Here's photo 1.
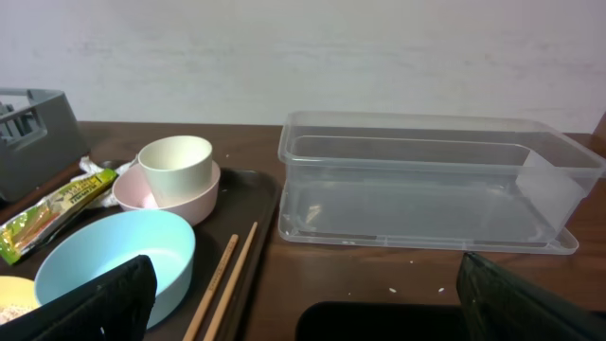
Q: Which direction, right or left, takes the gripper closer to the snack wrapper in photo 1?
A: left
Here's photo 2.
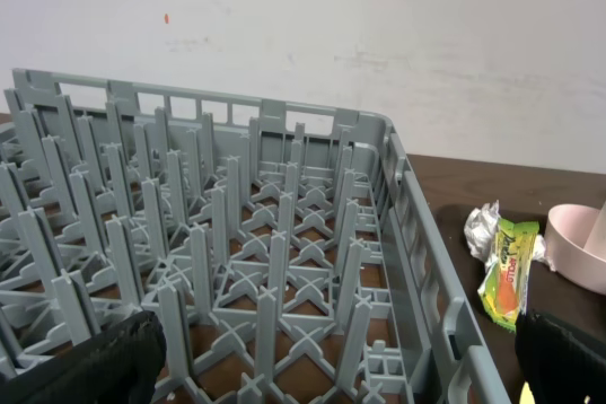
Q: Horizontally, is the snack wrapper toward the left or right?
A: right
